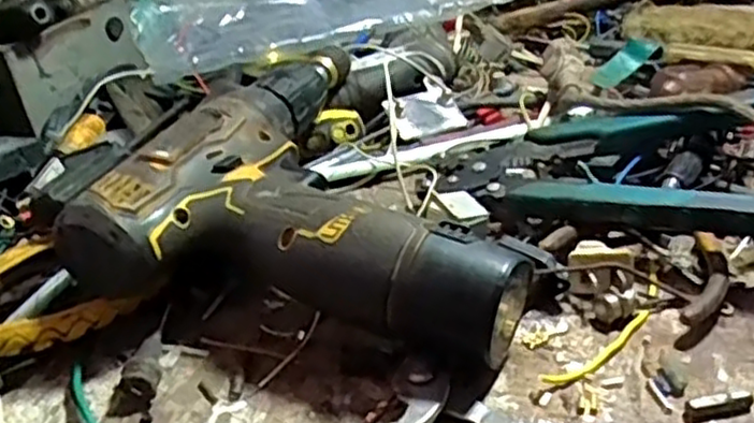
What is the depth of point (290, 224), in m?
0.345
